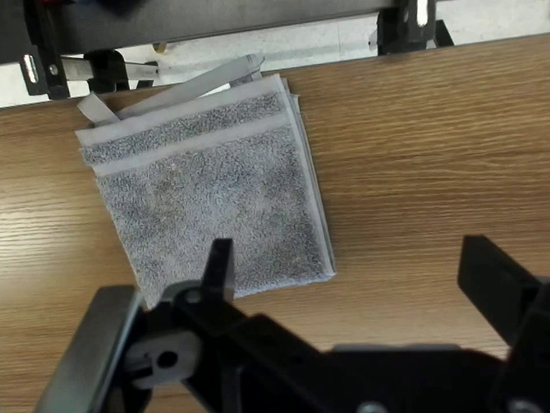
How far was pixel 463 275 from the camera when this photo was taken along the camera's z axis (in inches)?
6.32

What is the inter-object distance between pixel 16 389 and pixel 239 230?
0.32 m

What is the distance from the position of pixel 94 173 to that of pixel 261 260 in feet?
0.53

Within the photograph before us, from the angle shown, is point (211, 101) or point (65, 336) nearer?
point (211, 101)

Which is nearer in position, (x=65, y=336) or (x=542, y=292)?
(x=542, y=292)

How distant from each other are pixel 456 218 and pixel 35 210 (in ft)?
1.19

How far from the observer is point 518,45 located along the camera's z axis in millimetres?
290

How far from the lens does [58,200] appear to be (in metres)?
0.38

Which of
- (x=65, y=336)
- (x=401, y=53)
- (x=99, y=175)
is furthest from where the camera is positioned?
(x=65, y=336)

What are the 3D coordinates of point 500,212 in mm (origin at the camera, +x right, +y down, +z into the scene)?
(176, 5, 326)

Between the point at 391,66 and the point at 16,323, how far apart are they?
425 mm

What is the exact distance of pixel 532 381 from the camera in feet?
0.24

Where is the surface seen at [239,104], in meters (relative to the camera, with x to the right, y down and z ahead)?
(-0.026, -0.076, 0.313)

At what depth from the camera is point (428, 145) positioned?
1.042 feet

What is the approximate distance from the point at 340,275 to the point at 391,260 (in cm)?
4.5

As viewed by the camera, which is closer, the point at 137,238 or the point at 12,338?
the point at 137,238

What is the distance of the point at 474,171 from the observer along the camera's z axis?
319 millimetres

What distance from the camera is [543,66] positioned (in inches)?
11.51

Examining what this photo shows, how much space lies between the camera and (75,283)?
0.40 m

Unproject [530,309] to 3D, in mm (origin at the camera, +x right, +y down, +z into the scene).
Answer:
(62, 25, 101)

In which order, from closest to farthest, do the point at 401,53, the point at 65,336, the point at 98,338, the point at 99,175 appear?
1. the point at 98,338
2. the point at 401,53
3. the point at 99,175
4. the point at 65,336

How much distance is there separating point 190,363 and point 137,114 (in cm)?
27.0

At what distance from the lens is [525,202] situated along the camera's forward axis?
321 millimetres
